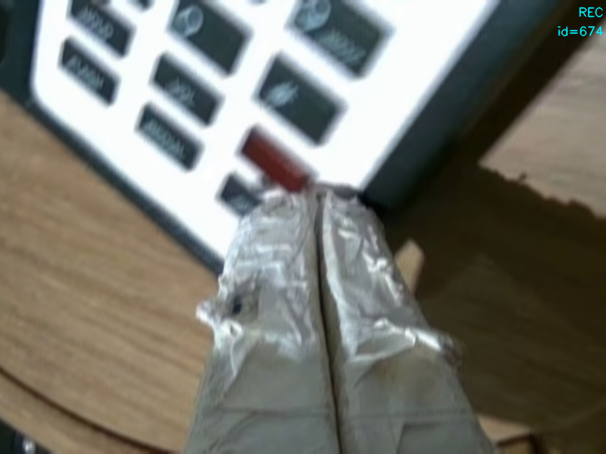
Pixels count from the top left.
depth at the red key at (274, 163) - 4.9 inches
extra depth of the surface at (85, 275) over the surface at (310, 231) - 3.9 inches
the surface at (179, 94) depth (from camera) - 5.0 inches
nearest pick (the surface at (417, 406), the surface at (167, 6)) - the surface at (417, 406)
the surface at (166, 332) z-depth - 8.0 inches
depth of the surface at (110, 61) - 5.2 inches
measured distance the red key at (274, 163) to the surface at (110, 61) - 1.5 inches
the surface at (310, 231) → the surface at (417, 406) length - 1.5 inches
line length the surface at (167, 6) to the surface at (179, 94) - 0.6 inches
